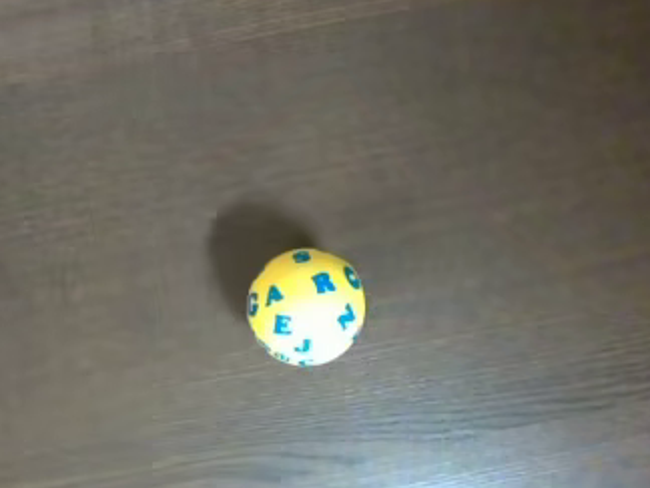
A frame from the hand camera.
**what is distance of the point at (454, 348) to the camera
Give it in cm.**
42.7 centimetres

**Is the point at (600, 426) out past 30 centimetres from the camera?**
yes

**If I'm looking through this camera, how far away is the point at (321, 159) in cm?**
42.1 centimetres

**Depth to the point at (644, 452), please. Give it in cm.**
44.7 centimetres

